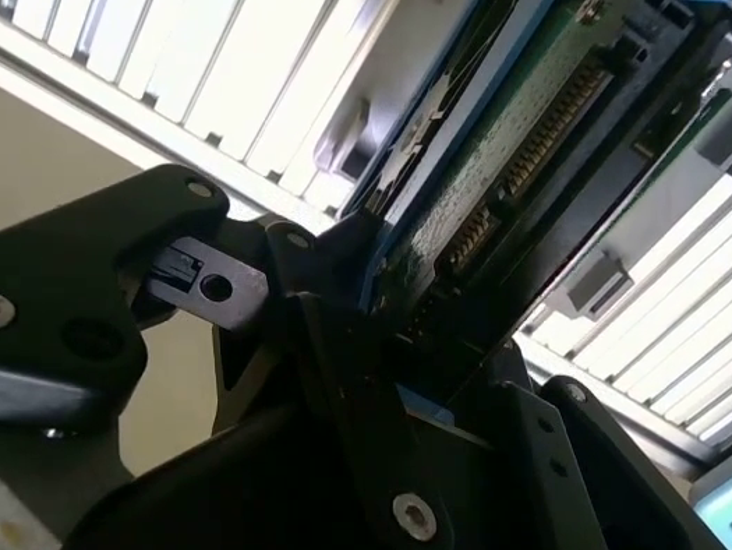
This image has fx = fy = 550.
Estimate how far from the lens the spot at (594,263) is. The spot at (594,263) sits about 0.344 metres away.
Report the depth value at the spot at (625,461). The spot at (625,461) sits about 0.100 metres away.
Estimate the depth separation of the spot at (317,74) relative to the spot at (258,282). Close to 0.204 metres.
